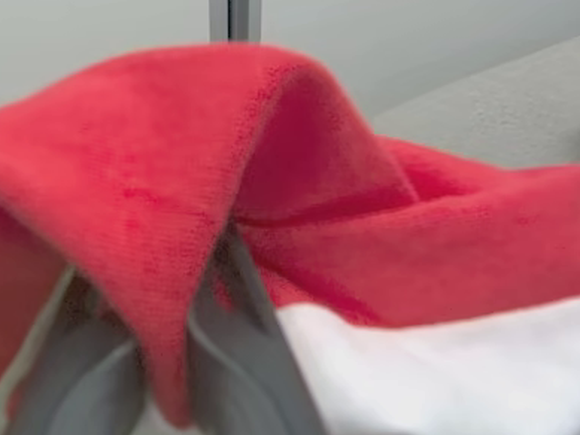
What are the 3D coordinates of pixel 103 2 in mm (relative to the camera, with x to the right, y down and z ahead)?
(-177, -207, 669)

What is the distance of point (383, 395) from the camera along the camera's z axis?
86 mm

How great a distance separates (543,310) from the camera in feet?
0.336

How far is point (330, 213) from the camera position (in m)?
0.105

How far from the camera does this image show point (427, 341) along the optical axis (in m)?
0.096

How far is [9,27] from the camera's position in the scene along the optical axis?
2.018 feet

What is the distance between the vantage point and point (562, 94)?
2.063ft

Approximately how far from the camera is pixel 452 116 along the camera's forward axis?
615 mm

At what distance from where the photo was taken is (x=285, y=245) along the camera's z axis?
102 mm

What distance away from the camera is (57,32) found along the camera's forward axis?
25.55 inches
